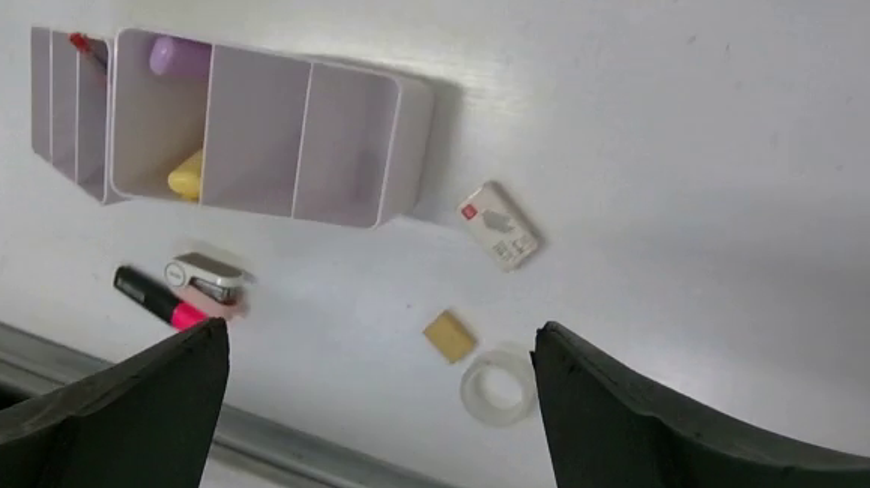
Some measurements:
<question>I want to know the distance between the gripper fingertips and the purple marker. No need to be exact.</question>
<answer>Something like 0.25 m.</answer>
